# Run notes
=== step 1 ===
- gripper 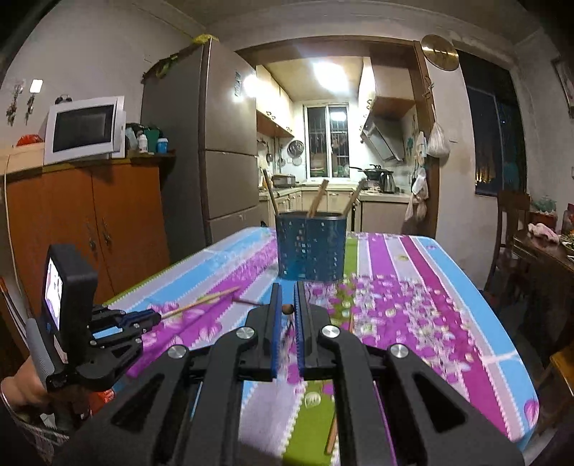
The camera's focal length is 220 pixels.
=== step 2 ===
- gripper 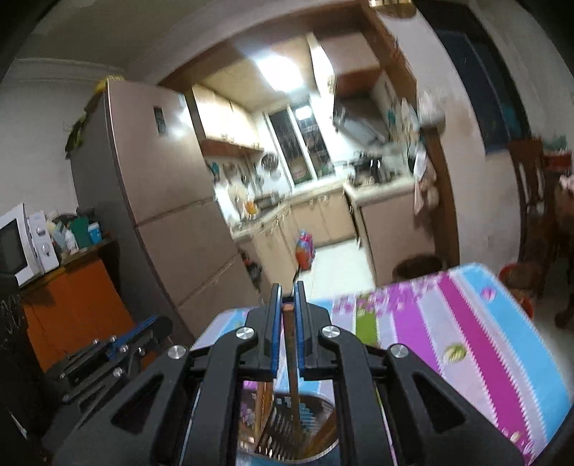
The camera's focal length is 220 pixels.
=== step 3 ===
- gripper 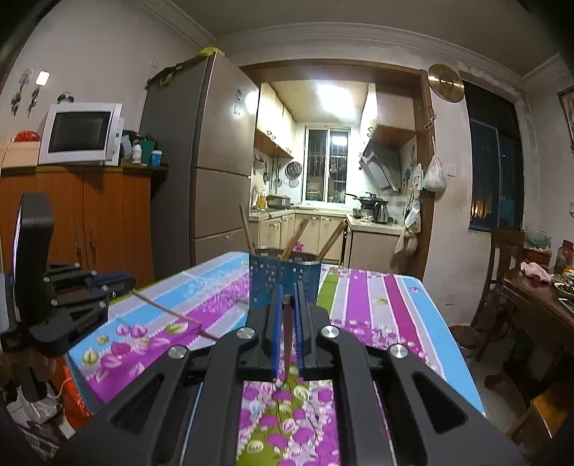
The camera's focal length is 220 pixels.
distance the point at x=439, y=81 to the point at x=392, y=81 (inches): 16.6
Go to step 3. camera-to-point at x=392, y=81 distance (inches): 53.5
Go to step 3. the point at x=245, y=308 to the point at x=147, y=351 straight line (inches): 9.8
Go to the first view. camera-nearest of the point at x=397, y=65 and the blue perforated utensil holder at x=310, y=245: blue perforated utensil holder at x=310, y=245
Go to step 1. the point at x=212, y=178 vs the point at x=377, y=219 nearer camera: point at x=212, y=178
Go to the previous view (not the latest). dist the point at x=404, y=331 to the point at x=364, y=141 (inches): 94.1
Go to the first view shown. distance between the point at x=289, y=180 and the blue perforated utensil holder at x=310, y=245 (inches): 111.8
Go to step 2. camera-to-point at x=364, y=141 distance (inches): 88.6
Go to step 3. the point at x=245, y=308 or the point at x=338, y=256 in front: point at x=245, y=308
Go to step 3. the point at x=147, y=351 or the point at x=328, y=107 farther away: point at x=328, y=107
